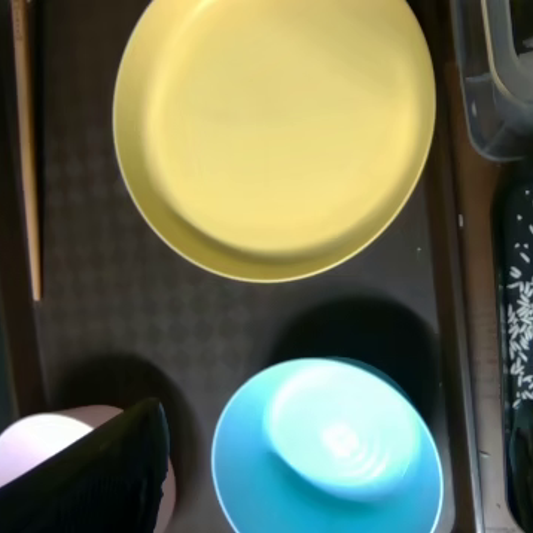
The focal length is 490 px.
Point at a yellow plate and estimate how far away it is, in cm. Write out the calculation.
Pixel: (273, 101)
Endpoints: (115, 140), (429, 140)
Size in the image = 429 − 115 = 314 px
Actual size ≈ 18.2 cm
Depth = focal length × actual size ÷ size in the image = 490 × 18.2 ÷ 314 = 28.4 cm
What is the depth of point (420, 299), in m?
0.27
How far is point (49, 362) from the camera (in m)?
0.33
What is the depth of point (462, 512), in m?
0.27
